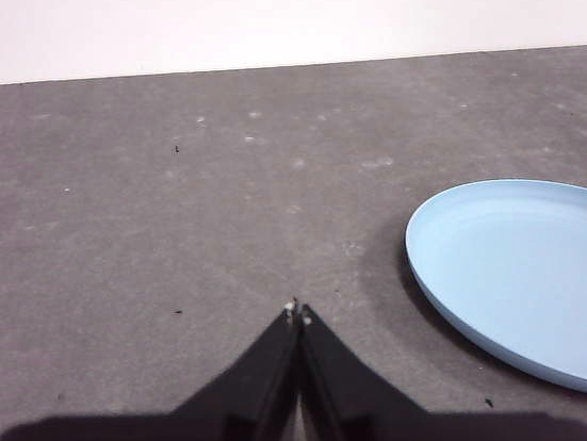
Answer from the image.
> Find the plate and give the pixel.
(530, 280)
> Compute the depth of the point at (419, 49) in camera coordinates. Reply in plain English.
810 mm from the camera.
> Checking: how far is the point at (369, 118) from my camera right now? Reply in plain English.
Its depth is about 581 mm.
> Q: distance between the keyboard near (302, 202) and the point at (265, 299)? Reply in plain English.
I can't see the keyboard here.
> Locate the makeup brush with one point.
I can't answer that: there isn't a makeup brush in the photo.
